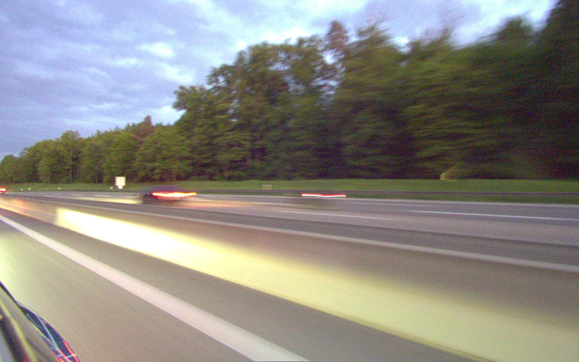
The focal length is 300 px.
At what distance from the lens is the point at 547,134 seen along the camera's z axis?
27.1 metres

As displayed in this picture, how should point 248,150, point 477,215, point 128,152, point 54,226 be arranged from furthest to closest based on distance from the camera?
point 128,152 > point 248,150 > point 477,215 > point 54,226

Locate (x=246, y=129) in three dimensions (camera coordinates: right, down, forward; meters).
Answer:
(-8.24, -10.61, 64.60)

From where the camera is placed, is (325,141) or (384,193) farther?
(325,141)

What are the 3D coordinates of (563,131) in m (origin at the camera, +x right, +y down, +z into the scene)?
(25.70, -4.37, 27.78)

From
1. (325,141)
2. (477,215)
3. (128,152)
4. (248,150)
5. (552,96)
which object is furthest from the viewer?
(128,152)

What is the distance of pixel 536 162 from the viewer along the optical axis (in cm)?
2843

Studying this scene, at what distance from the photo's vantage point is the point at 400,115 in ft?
126

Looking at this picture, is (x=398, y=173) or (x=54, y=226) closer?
(x=54, y=226)

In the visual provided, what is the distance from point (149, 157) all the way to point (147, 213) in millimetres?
61411

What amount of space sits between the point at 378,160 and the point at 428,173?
6.52 meters

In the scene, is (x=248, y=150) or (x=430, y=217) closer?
(x=430, y=217)

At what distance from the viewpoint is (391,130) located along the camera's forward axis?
1445 inches

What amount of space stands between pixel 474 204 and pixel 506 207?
277 centimetres

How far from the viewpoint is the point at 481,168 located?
3370 cm

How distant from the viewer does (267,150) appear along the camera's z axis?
232ft

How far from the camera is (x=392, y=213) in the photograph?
563 inches

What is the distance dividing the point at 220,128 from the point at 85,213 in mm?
52672

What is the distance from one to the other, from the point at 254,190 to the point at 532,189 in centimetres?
3073

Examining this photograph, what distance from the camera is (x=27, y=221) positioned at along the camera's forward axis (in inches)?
518

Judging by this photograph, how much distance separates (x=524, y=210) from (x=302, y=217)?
1123 centimetres

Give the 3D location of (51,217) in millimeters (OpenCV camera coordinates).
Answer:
(-9349, 1472, 12049)

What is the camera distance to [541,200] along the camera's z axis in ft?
65.5
